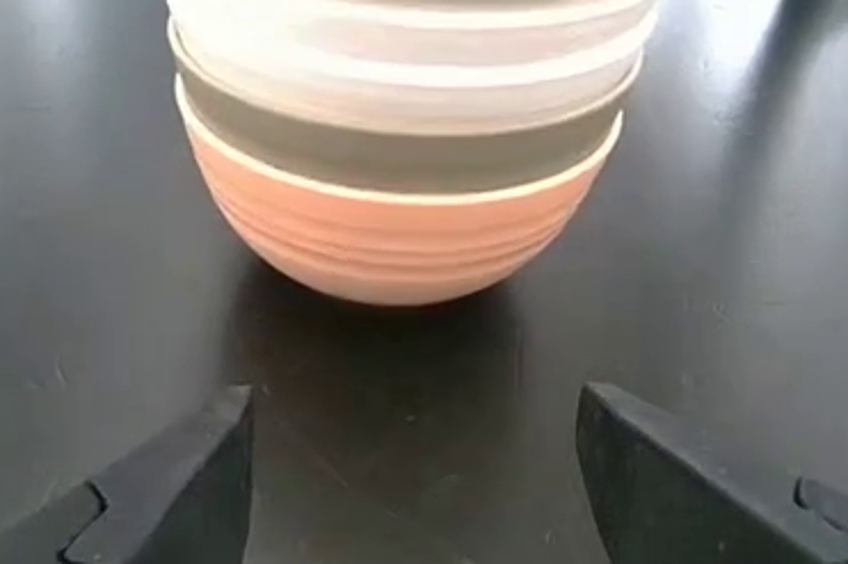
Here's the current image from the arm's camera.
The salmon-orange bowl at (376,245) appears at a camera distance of 21.2 cm.
